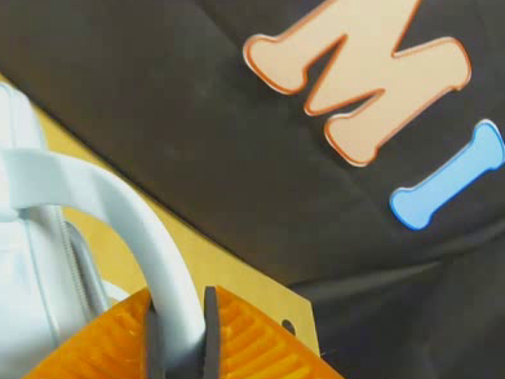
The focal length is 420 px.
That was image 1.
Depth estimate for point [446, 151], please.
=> 64.7 centimetres.
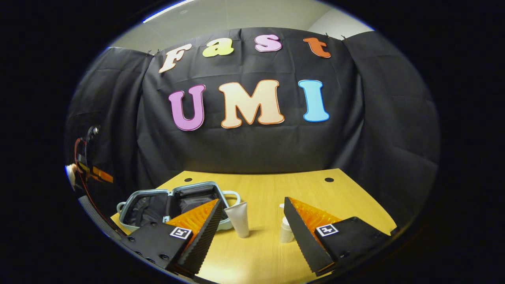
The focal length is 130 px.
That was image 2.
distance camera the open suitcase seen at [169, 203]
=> 36.8 centimetres.
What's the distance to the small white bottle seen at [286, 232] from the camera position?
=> 24.3 centimetres.
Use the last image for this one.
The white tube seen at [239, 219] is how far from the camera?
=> 28.0 centimetres.
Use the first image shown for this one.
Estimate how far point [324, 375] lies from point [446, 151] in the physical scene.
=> 63.9 centimetres.
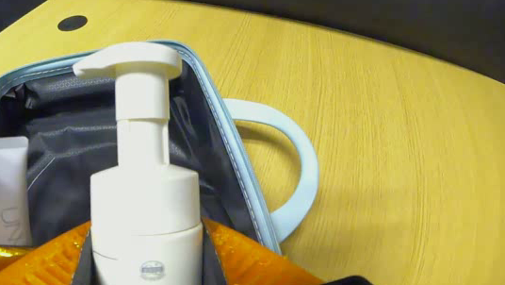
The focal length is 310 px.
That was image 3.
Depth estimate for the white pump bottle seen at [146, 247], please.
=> 9.9 centimetres.
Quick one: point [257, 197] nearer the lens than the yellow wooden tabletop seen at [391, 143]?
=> Yes.
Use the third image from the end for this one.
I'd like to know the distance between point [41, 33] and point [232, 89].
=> 29.3 centimetres.
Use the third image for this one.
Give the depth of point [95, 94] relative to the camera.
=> 28.2 centimetres.
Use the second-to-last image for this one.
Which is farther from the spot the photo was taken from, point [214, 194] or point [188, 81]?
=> Point [188, 81].
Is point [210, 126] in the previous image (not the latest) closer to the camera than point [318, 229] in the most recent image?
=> No.
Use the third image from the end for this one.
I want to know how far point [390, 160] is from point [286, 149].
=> 18.0 centimetres.
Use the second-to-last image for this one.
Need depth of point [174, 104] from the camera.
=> 72.4 centimetres.
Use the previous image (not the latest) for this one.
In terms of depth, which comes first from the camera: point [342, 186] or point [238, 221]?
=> Point [238, 221].
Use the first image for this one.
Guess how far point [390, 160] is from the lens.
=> 66.0 centimetres.
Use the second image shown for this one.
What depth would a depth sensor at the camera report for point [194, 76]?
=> 68.6 centimetres.
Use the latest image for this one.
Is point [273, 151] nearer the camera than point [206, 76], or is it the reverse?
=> Point [206, 76].
